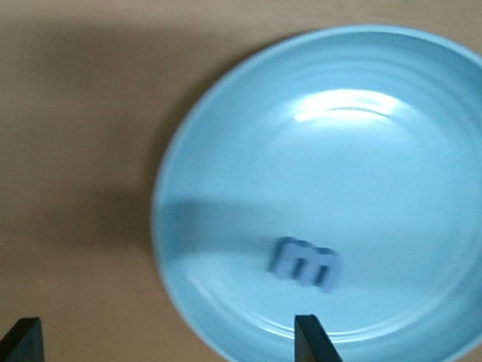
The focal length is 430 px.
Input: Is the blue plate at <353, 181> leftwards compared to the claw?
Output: Nope.
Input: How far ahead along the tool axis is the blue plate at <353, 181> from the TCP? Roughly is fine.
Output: 7 cm.
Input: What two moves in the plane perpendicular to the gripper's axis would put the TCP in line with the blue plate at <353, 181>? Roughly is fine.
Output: Right: 10 cm, up: 4 cm.
